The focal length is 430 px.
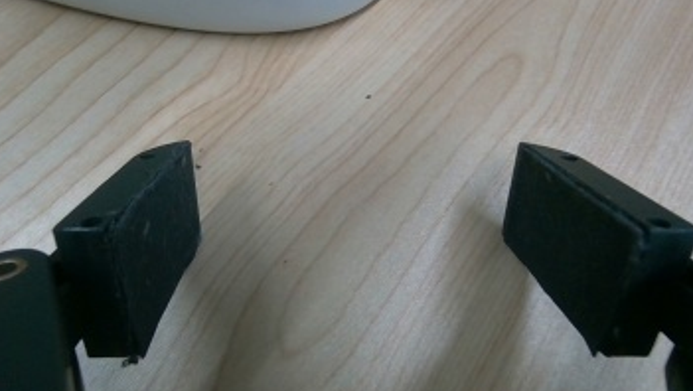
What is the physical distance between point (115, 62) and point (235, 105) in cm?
4.0

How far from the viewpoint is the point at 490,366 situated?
0.096 m

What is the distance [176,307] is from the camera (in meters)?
0.096

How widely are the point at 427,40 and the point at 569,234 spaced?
7.7 centimetres

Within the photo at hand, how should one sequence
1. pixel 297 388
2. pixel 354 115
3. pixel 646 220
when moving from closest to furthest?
pixel 646 220 → pixel 297 388 → pixel 354 115

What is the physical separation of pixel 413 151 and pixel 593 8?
8.2cm

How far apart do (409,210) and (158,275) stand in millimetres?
61

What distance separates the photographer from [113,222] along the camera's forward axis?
62 mm

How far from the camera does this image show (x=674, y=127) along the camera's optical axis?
123 millimetres

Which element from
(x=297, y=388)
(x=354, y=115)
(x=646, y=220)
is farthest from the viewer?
(x=354, y=115)

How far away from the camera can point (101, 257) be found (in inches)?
2.41

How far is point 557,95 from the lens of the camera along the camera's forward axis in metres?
0.126

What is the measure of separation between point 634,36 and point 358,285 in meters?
0.118

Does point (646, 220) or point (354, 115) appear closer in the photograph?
point (646, 220)

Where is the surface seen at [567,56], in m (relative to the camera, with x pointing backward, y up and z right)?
(-0.132, 0.042, 0.067)

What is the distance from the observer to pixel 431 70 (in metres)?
0.127

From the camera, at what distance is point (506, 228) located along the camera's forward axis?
10.6 centimetres

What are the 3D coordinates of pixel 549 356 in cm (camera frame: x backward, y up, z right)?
(-9.7, -3.5, 4.5)

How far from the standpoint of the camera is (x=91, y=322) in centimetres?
6.6

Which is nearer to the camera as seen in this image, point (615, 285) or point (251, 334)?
point (615, 285)

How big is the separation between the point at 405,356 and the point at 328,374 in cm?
1.7

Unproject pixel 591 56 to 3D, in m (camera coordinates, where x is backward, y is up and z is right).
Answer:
(-0.132, 0.042, 0.074)
